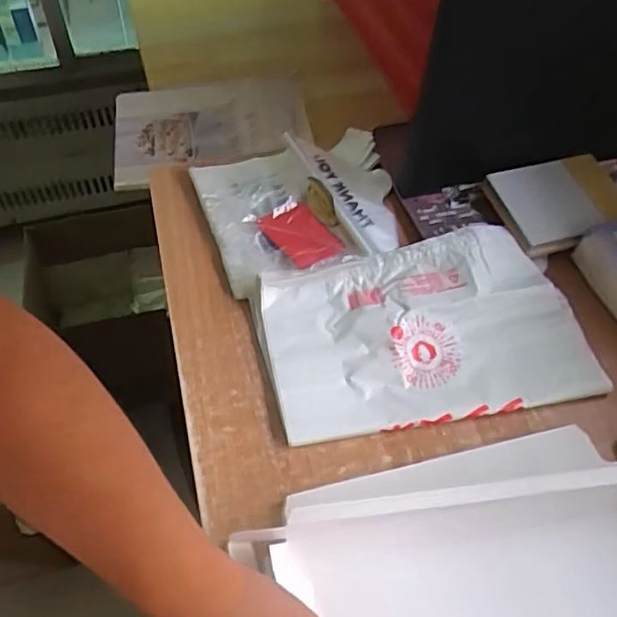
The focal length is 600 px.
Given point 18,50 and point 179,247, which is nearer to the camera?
point 179,247

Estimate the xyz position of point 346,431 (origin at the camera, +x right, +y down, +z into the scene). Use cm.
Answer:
(3.3, 10.7, 53.2)

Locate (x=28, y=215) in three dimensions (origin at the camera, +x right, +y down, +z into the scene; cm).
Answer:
(-73.6, -24.4, 153.5)

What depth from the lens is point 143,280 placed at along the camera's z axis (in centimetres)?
129.5

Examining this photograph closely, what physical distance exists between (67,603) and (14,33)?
1304mm

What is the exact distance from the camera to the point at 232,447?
526 mm

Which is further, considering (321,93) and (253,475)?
(321,93)

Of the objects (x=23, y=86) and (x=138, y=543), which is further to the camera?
(x=23, y=86)

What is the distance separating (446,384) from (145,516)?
32.8cm

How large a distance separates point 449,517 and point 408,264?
0.807 feet

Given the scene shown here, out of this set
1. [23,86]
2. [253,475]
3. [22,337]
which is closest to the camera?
[22,337]

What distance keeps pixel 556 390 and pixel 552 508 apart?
0.376 ft

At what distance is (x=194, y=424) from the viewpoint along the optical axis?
1.757ft

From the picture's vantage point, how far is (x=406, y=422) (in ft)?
1.764

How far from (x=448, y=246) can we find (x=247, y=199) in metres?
0.224

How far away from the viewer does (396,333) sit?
1.888 ft

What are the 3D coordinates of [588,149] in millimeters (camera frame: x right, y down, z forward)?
(325, -185, 696)

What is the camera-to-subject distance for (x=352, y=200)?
2.204 feet

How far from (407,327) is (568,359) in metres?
0.153

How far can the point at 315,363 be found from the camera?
1.859ft

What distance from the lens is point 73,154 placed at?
1372mm

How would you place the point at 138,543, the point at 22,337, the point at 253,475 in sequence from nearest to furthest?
the point at 22,337, the point at 138,543, the point at 253,475

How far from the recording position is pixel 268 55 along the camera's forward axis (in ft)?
3.296
